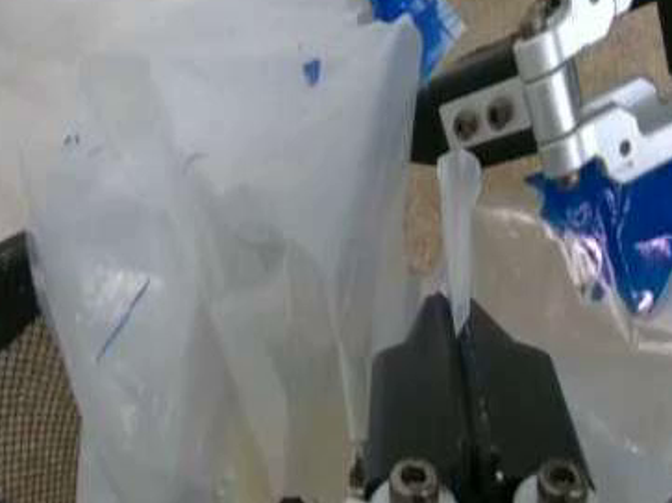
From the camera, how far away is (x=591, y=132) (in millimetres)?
139

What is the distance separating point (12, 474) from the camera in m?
0.469

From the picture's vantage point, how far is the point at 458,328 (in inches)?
4.75

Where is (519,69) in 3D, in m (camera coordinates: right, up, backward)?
(0.042, 0.031, -0.138)

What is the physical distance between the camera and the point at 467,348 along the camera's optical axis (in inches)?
4.48

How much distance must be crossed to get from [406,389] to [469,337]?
19mm

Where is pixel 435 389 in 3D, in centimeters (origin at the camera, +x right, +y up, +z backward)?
(1.8, -1.8, -10.4)

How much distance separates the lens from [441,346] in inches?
4.55

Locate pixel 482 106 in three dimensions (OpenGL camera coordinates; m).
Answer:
(0.039, 0.028, -0.157)

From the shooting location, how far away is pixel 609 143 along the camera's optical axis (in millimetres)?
140

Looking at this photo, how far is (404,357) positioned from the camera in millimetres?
114

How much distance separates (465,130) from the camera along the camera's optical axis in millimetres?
164

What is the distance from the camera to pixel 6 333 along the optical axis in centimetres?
51.3

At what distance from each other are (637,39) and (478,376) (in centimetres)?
64.6
